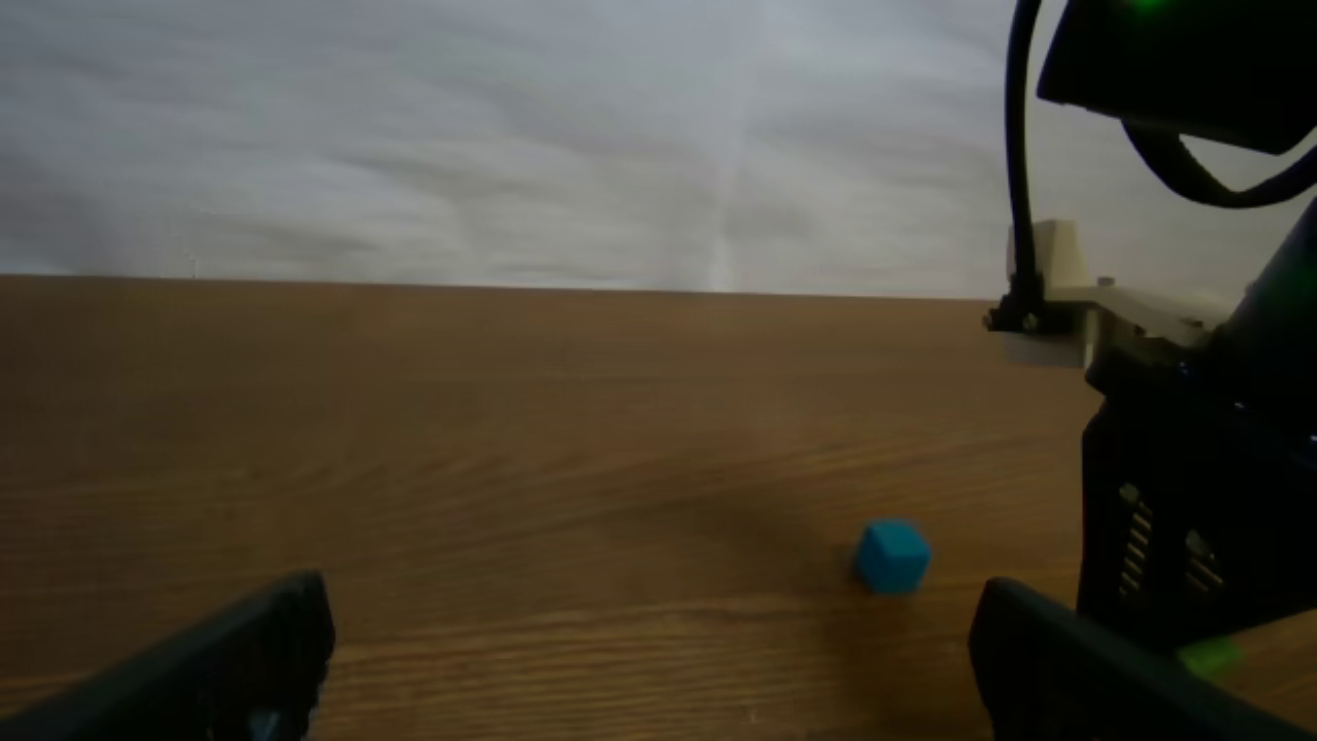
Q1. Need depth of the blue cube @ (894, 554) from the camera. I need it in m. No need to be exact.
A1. 0.34 m

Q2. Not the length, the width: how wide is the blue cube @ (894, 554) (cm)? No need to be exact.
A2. 4 cm

